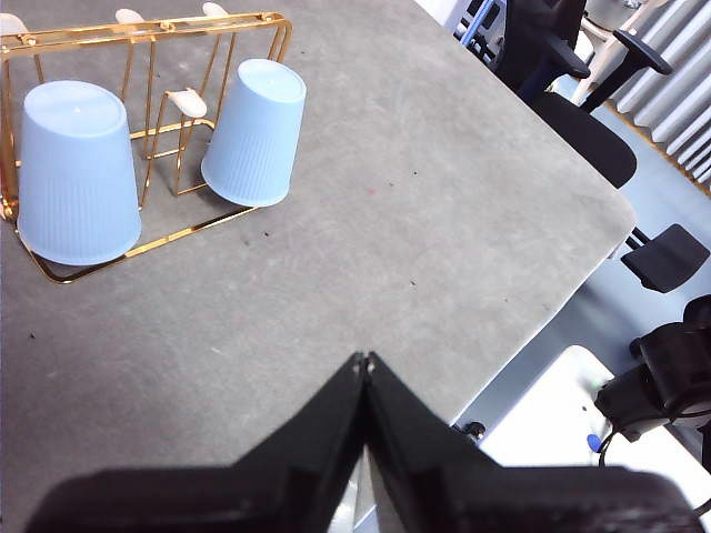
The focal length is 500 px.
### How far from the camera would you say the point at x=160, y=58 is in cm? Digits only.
59.7

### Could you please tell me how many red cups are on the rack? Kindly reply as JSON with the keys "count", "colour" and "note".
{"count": 2, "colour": "light blue", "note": "The cups on the rack are light blue rather than red."}

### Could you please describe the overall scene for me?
A grey tabletop fills most of the view, with a gold wire rack at the upper left holding two upside-down light blue cups. Dark gripper fingers, out of focus, reach in from the bottom edge. Beyond the table there is a black chair at the upper right, and a white surface with dark equipment at the lower right.

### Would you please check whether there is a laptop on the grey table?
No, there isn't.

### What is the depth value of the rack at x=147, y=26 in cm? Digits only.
34.6

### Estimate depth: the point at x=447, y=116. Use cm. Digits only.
78.9

